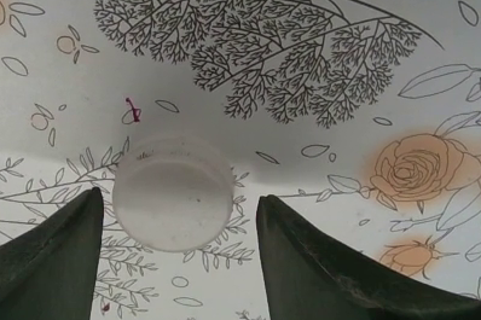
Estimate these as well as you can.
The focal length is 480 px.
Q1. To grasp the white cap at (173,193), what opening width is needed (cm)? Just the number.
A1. 3.9

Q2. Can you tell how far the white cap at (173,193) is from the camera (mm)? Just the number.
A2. 150

